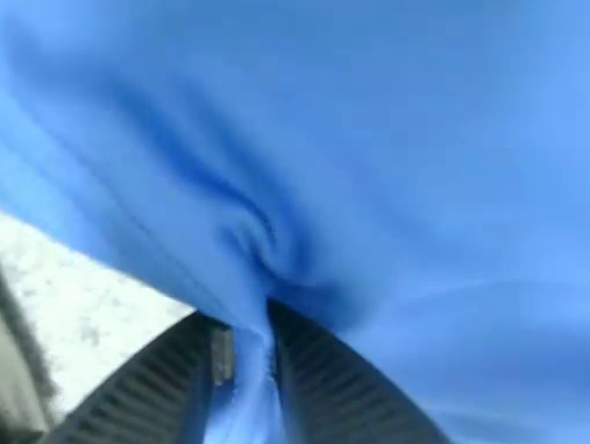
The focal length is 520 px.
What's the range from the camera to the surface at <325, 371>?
10.1 cm.
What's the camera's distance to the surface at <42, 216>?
10.5 cm.
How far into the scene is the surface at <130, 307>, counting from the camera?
12.6 cm.
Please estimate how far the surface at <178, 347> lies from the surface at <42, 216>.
3.8 cm.
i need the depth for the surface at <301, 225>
11.6 cm.
